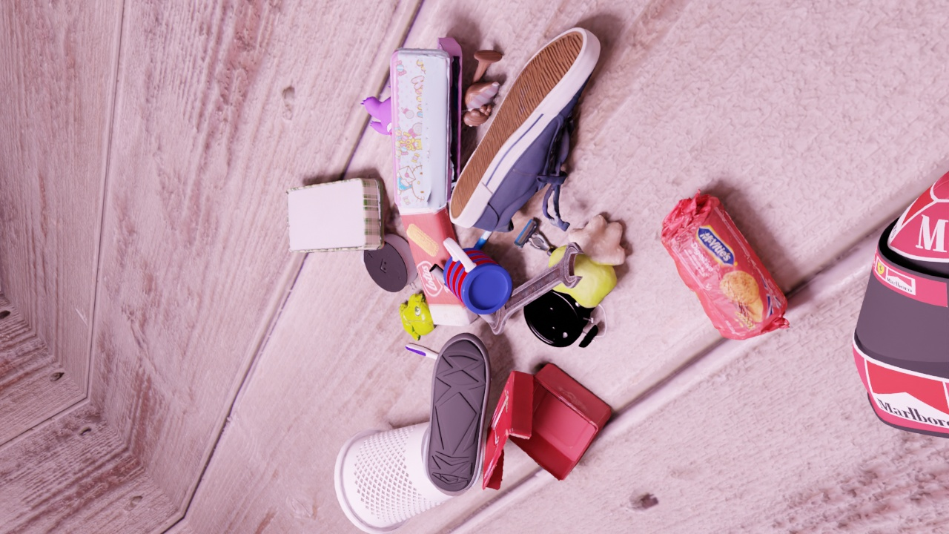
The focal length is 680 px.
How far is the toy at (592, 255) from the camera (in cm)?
86.7
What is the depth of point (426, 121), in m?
0.848
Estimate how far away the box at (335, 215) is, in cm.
112.1
